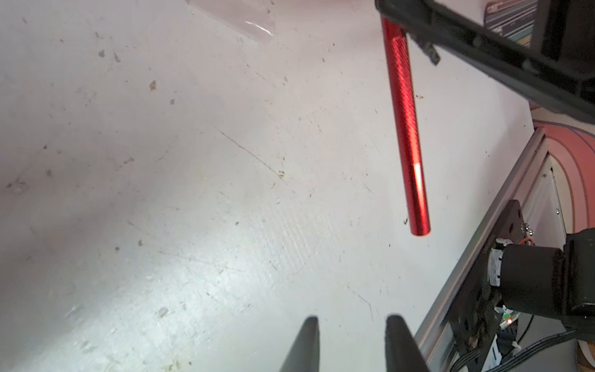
Input: What's the camera depth reading for pixel (151, 122)? Report lengths in millimetres. A rough figure will do.
Output: 154 millimetres.
Input: What's the camera depth reading for pixel (154, 79)? Report lengths in millimetres. A rough figure will do.
Output: 154 millimetres.
Input: What's the camera depth reading for pixel (399, 298)? Report lengths in millimetres. A rough figure will do.
Output: 263 millimetres.
Input: What's the camera depth reading for pixel (329, 202)? Report lengths in millimetres. A rough figure will do.
Output: 218 millimetres.
Input: What's the camera depth reading for pixel (16, 108)? Report lengths in millimetres. A rough figure will do.
Output: 129 millimetres.
Input: What's the camera depth reading for pixel (45, 324)? Report lengths in millimetres. A rough figure will do.
Output: 137 millimetres.
